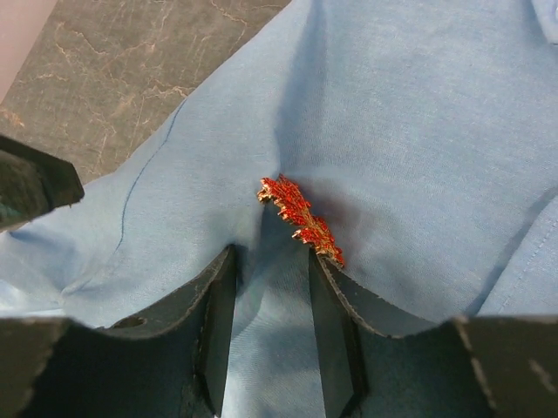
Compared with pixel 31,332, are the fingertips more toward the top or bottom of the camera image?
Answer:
Top.
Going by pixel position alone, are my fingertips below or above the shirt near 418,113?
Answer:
Below.
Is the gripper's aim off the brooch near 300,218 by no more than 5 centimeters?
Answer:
Yes.
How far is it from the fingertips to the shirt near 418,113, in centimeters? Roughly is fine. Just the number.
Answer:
8
